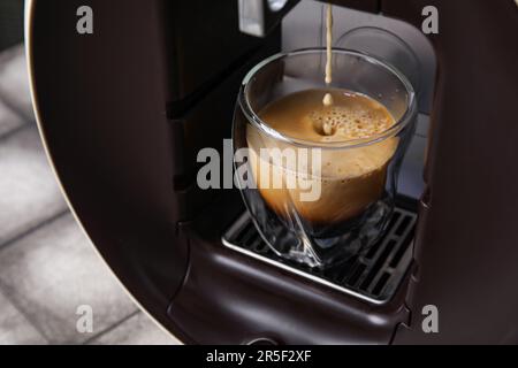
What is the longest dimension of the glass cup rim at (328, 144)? 75 millimetres
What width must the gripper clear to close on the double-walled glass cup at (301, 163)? 73 millimetres
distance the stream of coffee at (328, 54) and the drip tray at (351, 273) 104 millimetres
